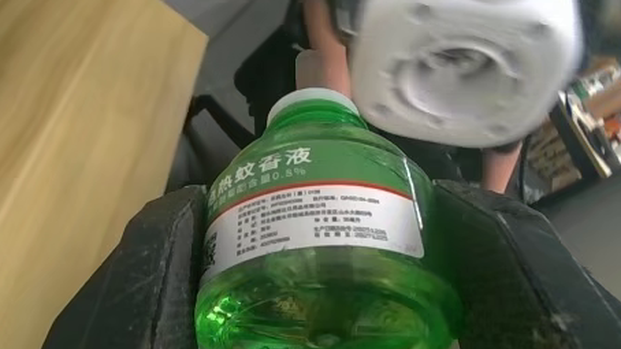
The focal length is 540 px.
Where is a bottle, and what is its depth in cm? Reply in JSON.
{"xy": [318, 253], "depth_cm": 7.3}
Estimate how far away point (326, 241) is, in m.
0.074
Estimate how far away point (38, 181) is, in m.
0.409
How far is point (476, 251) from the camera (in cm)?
7.6
